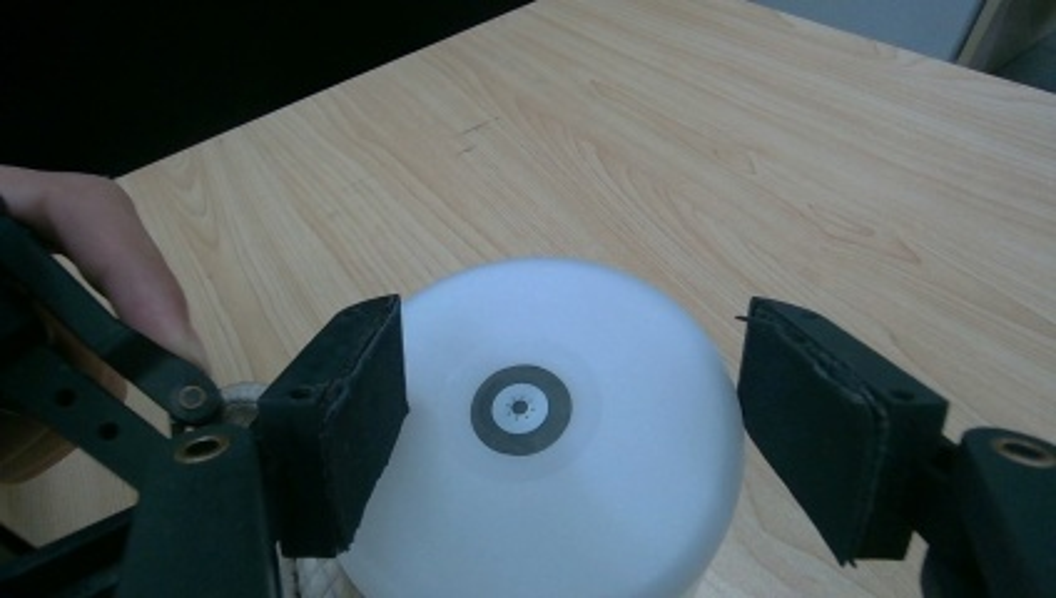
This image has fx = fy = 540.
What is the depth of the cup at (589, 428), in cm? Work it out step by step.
True size ≈ 5.5 cm
Opposite edges: (404, 428), (740, 428)
Size in the image = 740 - 404 = 336 px
Depth = focal length * true size / size in the image = 540 * 5.5 / 336 = 8.8 cm
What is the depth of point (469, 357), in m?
0.097
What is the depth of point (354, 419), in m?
0.071
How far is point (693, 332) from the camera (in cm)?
9.6
